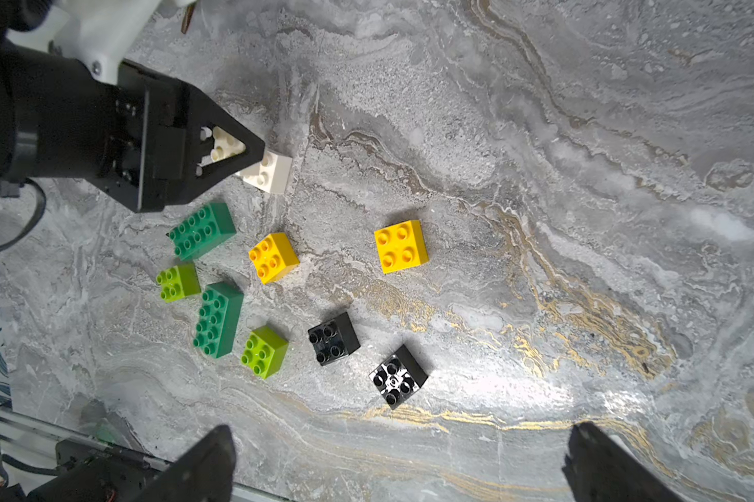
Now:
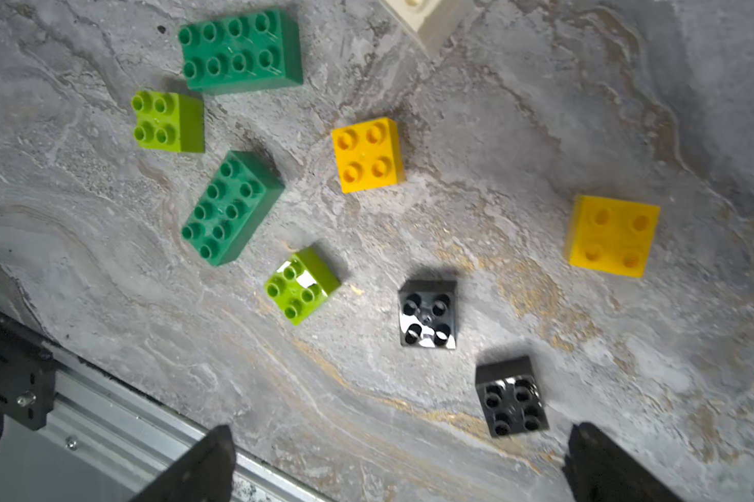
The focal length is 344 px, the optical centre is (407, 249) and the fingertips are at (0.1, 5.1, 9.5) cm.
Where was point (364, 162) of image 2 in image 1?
[267, 262]
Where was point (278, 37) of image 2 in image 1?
[212, 216]
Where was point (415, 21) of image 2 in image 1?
[266, 188]
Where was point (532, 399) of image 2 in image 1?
[400, 370]
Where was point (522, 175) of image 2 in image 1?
[354, 232]
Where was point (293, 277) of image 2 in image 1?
[253, 345]
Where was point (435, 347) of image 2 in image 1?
[339, 358]
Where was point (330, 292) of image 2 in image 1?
[279, 349]
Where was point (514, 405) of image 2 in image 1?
[394, 379]
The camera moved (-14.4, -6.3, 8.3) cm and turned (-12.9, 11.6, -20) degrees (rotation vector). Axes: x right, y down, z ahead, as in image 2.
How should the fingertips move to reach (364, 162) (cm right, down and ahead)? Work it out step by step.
In image 1: (267, 262)
Lens distortion: small
Corrected for the turn = (267, 262) rotated by (12.9, -11.6, 20) degrees = (191, 112)
Shift in x = 191 - 364 = -173 px
Pixels from centre = 191 - 407 = -216 px
Depth = (focal length × move right - pixels from centre × move ahead) / shift = (344 × (-14.4) - (-216) × 8.3) / (-173) = (-4953.6 - (-1792.8)) / (-173) = -3160.8 / (-173) = 18.3 cm
Right of the camera ≈ -2.3 cm
Down from the camera ≈ -4.3 cm
From the fingertips = (right, down, depth) - fingertips = (-2.3, -4.3, 18.3) - (0.1, 5.1, 9.5) = (-2.4, -9.4, 8.8) cm
Between the fingers? no
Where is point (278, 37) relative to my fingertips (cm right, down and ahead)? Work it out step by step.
In image 1: (212, 216)
Lens distortion: small
Corrected for the turn = (212, 216) rotated by (12.9, -11.6, 20) degrees = (132, 28)
Shift in x = 132 - 278 = -146 px
Pixels from centre = 132 - 407 = -275 px
Depth = (focal length × move right - pixels from centre × move ahead) / shift = (344 × (-14.4) - (-275) × 8.3) / (-146) = (-4953.6 - (-2282.5)) / (-146) = -2671.1 / (-146) = 18.3 cm
Right of the camera ≈ -6.9 cm
Down from the camera ≈ -10.5 cm
From the fingertips = (right, down, depth) - fingertips = (-6.9, -10.5, 18.3) - (0.1, 5.1, 9.5) = (-7.0, -15.6, 8.8) cm
Between the fingers? no
